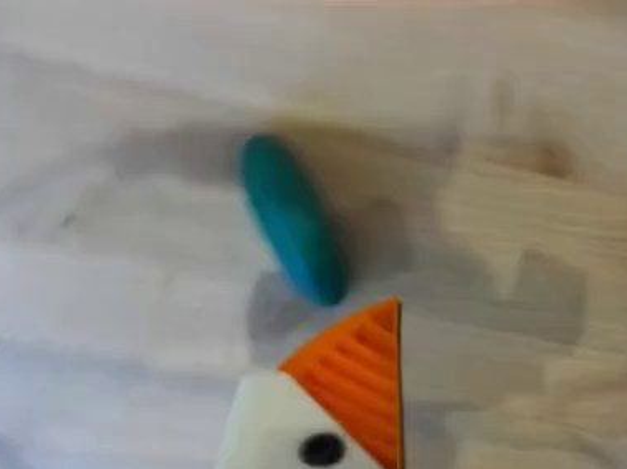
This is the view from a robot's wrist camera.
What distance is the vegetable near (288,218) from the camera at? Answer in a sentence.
From the viewpoint of this photo, the vegetable near (288,218) is 11.0 in away.
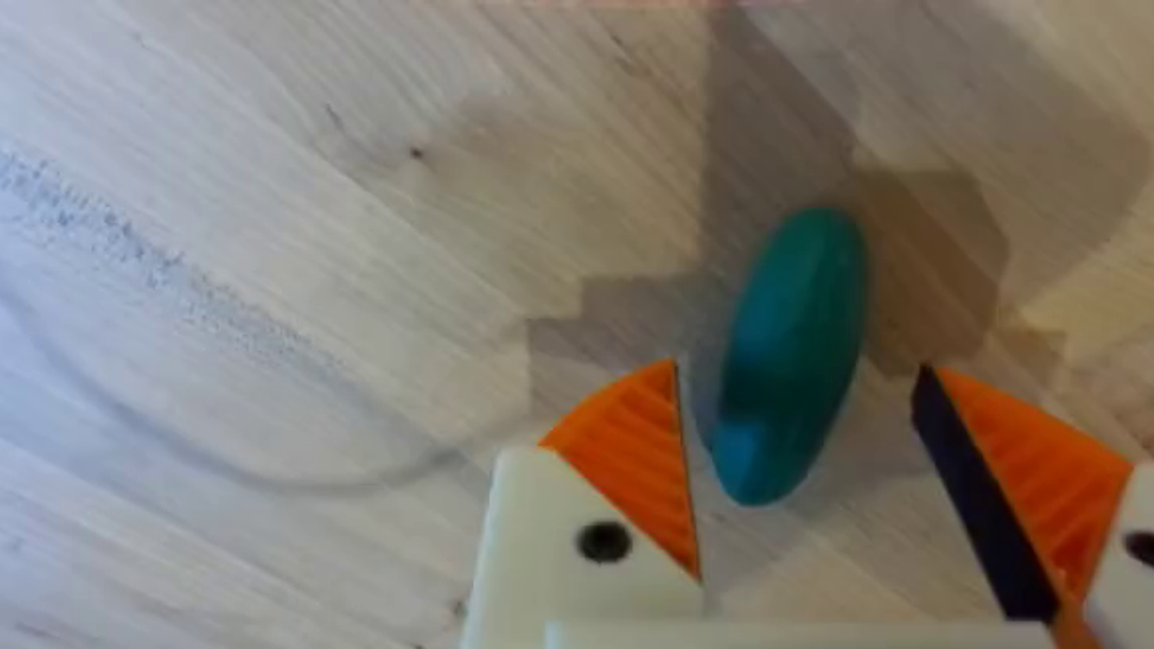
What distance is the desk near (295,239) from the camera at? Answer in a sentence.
From the viewpoint of this photo, the desk near (295,239) is 7.4 in away.
